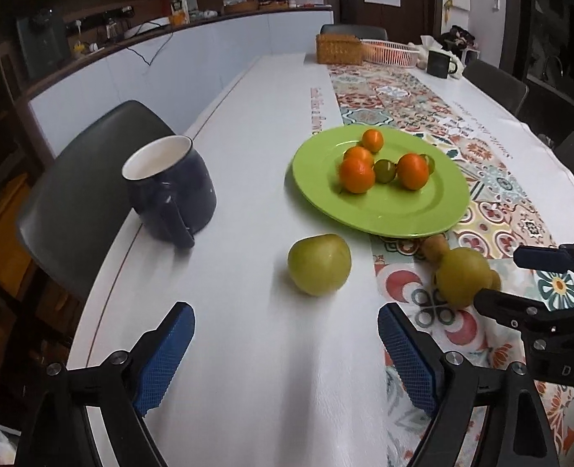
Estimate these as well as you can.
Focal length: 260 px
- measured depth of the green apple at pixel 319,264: 178 mm.
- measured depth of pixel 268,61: 848 mm.
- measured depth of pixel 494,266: 202 mm.
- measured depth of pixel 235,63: 1630 mm.
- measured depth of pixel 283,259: 234 mm.
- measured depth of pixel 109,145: 332 mm.
